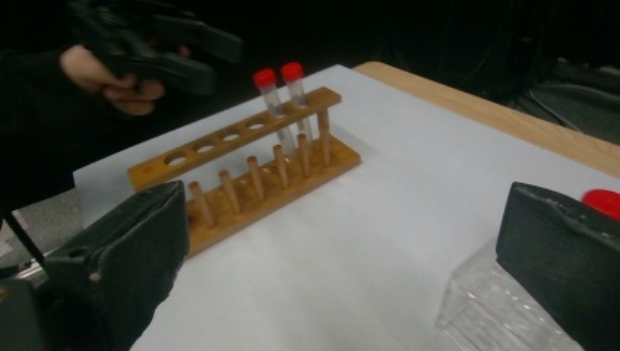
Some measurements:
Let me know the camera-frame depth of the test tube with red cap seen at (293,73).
0.328 meters
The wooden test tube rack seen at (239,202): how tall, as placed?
0.086 meters
